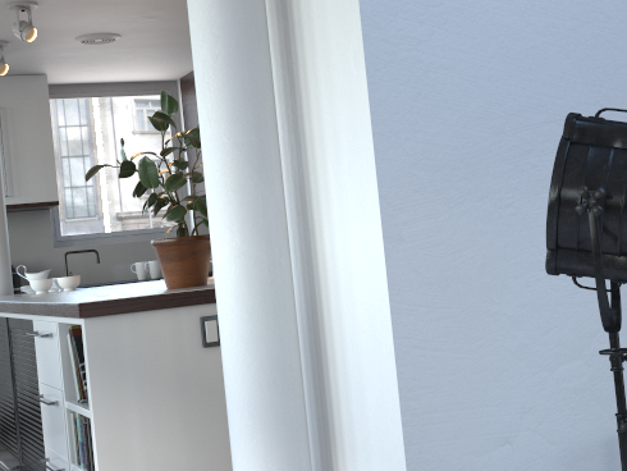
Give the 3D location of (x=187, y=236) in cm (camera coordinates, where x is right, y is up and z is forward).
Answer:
(-57, 0, 510)

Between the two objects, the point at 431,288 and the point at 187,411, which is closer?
the point at 431,288

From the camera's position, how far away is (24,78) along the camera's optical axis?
9462 millimetres

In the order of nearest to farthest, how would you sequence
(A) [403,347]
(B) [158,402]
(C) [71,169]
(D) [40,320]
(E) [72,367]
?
(A) [403,347] → (B) [158,402] → (E) [72,367] → (D) [40,320] → (C) [71,169]

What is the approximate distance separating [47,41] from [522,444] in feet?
19.5

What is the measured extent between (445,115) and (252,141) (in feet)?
1.93

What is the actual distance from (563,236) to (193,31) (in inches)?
55.8

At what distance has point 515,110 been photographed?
3.25 metres

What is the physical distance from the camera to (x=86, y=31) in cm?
798

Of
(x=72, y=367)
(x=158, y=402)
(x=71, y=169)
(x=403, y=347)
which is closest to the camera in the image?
(x=403, y=347)

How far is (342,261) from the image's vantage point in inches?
130

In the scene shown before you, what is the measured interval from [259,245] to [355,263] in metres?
0.31

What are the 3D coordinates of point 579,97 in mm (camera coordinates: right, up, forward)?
(785, 407, 3342)

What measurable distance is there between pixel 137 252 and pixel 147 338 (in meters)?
5.78

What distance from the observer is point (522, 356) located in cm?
322

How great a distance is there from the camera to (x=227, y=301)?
338 cm

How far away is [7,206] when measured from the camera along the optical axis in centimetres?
935

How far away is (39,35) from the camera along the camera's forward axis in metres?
7.95

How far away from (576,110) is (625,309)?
607mm

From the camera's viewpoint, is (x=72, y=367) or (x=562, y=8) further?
(x=72, y=367)

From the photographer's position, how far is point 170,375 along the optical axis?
4517 mm

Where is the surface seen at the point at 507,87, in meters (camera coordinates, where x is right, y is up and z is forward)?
(0.56, 0.42, 3.24)

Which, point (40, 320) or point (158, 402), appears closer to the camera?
point (158, 402)
